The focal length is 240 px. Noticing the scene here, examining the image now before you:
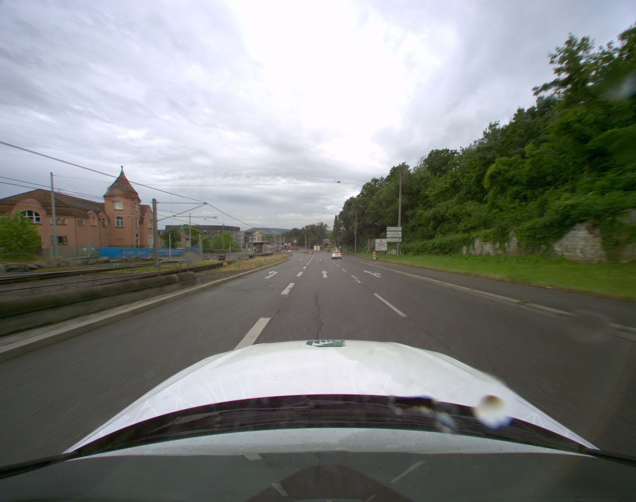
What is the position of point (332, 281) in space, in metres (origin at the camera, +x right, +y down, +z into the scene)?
(0.49, 1.58, 11.98)

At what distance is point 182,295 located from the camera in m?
7.99

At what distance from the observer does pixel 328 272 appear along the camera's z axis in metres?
17.4

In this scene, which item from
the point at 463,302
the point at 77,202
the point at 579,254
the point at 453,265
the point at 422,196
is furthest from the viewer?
the point at 77,202

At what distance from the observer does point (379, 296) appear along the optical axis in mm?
7752

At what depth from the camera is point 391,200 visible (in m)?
43.6

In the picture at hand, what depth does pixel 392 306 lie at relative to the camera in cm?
642

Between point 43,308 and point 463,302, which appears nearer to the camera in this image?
point 43,308

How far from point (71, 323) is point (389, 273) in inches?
569

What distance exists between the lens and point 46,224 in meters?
39.6

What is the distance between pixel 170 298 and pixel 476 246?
20.9m

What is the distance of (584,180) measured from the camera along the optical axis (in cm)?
1228

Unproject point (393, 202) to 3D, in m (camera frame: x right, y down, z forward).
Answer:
(11.93, -7.73, 39.84)

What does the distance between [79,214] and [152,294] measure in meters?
52.2

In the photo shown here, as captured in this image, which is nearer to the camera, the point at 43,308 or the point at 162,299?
the point at 43,308

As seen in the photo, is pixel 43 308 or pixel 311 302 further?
pixel 311 302

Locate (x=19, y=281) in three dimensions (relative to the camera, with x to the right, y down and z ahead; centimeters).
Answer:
(-1820, 191, 1430)

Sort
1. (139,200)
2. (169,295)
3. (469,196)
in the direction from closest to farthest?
1. (169,295)
2. (469,196)
3. (139,200)

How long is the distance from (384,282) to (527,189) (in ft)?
48.6

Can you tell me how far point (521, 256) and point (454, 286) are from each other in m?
8.78

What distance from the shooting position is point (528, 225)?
14.1m

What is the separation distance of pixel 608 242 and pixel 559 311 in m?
9.12

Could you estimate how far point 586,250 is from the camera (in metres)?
11.3
